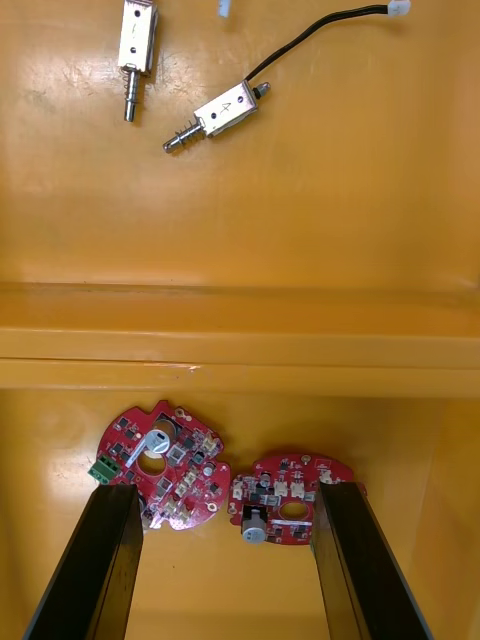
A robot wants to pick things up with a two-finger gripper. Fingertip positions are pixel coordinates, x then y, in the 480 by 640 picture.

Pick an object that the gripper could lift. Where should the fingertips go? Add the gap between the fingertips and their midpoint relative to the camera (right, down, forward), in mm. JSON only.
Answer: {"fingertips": [[199, 86], [234, 151]], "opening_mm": 36, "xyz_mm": [-7, -99, 203]}

